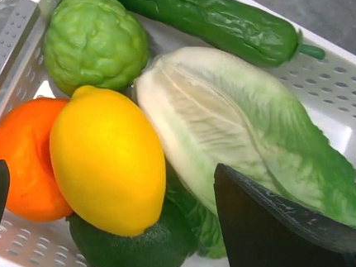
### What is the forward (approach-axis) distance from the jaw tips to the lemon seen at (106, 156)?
Roughly 2.4 cm.

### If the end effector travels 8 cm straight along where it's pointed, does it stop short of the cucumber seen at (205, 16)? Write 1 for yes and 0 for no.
1

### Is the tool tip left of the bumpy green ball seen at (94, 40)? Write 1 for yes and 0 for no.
0

